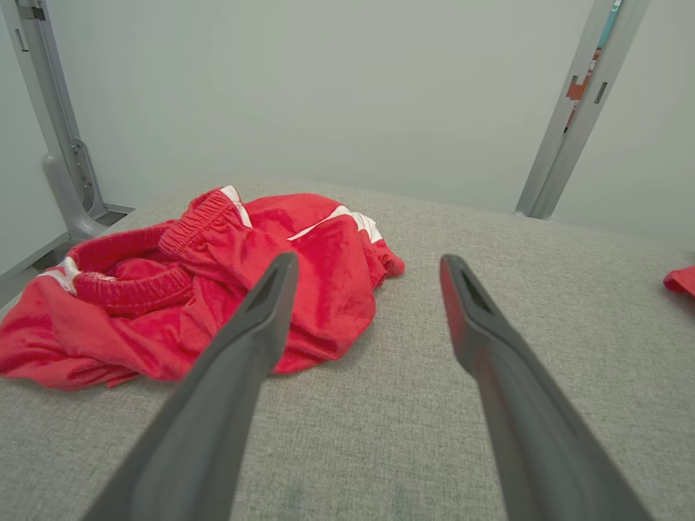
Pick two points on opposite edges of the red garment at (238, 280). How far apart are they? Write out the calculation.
Actual size ≈ 24.9 cm
Edge pixels: (21, 297), (403, 268)
Size in pixels = sqrt((403 - 21)^2 + (297 - 268)^2) = 383 px
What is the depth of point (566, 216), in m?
0.71
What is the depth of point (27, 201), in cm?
63.8
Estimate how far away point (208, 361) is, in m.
0.07
